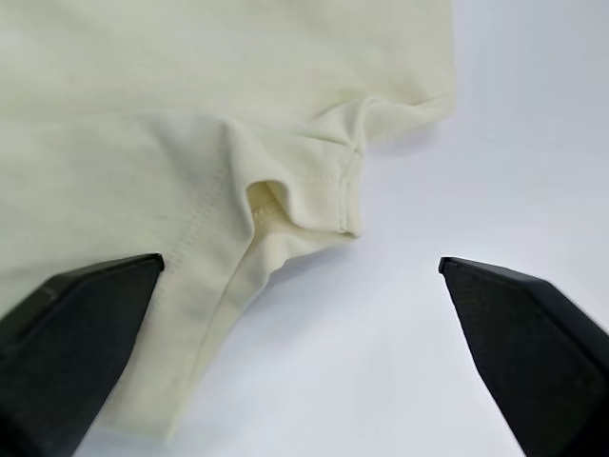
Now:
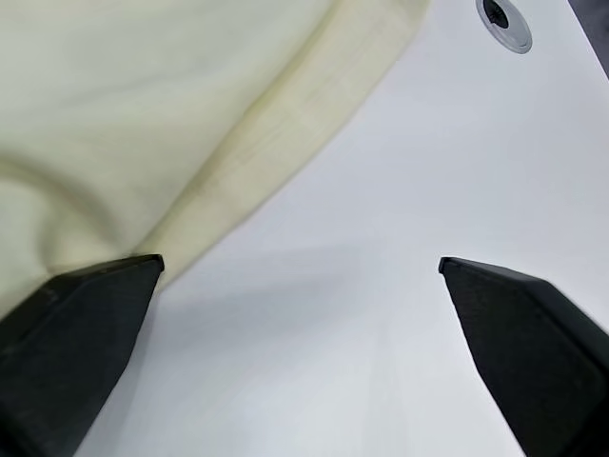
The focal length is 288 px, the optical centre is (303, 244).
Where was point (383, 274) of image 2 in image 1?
[510, 67]
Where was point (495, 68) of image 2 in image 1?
out of view
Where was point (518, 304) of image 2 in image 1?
on the gripper
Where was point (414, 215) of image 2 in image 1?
[522, 29]
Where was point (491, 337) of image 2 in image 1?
on the gripper
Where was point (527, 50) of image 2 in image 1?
out of view
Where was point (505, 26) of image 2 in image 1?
out of view
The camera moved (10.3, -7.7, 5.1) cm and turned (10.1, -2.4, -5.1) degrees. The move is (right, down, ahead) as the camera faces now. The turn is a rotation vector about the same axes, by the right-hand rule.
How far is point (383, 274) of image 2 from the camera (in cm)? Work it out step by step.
Match in image 1: (510, 67)
Lens distortion: small
Corrected for the turn = (510, 67) rotated by (-10.1, 2.4, 5.1) degrees = (523, 144)
Parallax in x = 523 - 383 = 140 px
Pixels from centre = 523 - 303 = 220 px
Depth = (focal length * move right - pixels from centre * move ahead) / parallax = (288 * 10.3 - 220 * 5.1) / 140 = (2966.4 - 1122) / 140 = 1844.4 / 140 = 13.2 cm
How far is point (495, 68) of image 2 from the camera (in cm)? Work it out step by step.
Match in image 1: out of view, so can't triangulate
Depth ≈ 20.1 cm
